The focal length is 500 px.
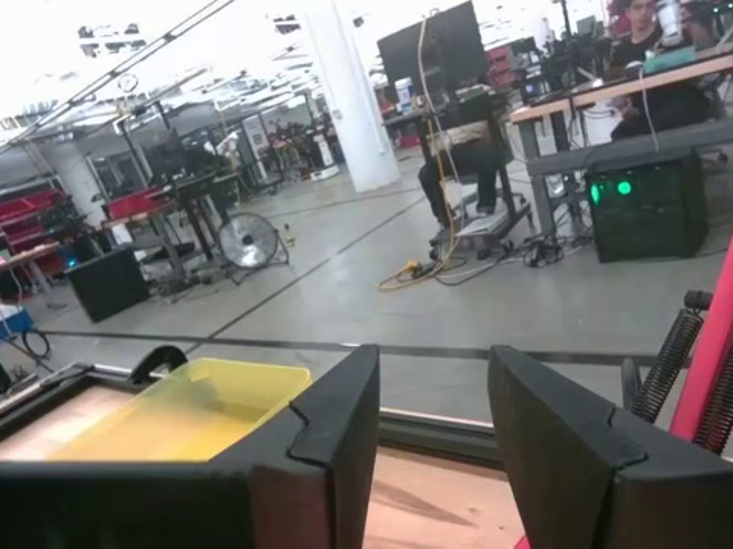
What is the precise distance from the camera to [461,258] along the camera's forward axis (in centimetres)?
328.2

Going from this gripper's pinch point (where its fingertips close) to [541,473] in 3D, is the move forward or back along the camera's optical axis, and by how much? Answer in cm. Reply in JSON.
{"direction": "back", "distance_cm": 3.2}

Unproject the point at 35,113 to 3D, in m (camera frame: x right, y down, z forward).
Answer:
(-3.186, -1.554, 4.890)

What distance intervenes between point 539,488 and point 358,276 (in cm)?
352.4

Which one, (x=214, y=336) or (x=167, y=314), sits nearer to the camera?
(x=214, y=336)

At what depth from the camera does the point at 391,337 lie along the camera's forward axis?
2.555m

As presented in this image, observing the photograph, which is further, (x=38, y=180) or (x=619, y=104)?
(x=38, y=180)

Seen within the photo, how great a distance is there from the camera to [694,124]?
7.705 feet

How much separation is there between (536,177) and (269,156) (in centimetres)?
324.4

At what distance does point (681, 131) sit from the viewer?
90.64 inches

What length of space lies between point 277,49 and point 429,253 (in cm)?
319.3

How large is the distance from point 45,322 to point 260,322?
315.0 centimetres

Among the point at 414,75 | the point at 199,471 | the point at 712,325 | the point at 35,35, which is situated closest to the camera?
the point at 199,471

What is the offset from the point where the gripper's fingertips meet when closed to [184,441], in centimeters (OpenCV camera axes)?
(-19.2, 14.3, 37.8)

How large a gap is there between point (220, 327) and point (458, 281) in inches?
66.71

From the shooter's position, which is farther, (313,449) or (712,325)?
(712,325)

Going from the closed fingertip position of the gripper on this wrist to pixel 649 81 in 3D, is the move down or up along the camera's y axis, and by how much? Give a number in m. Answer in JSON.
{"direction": "up", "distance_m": 0.925}

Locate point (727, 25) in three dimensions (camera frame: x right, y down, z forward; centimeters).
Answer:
(177.6, -122.9, 234.4)

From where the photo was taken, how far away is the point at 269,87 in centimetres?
530.4

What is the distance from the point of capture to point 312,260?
4.290 meters

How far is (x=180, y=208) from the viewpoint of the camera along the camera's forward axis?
4.788m

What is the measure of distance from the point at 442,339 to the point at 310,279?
1713 mm

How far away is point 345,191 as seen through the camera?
17.757 ft

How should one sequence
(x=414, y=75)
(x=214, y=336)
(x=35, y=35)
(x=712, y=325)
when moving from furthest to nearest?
(x=35, y=35) → (x=214, y=336) → (x=414, y=75) → (x=712, y=325)

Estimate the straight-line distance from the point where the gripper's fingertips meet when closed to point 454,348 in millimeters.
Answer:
2204

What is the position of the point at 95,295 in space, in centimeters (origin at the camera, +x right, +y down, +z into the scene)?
(-252.4, 19.3, 470.7)

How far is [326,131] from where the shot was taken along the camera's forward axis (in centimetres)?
537.9
